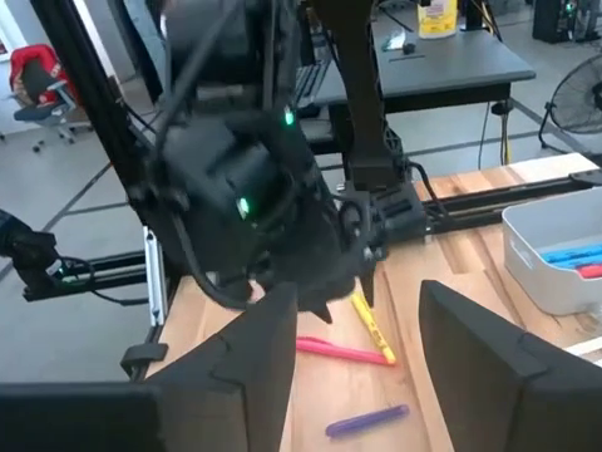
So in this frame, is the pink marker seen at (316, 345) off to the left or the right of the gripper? Left.
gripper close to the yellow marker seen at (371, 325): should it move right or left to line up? Right.
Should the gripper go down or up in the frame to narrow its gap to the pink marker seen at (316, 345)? Down.
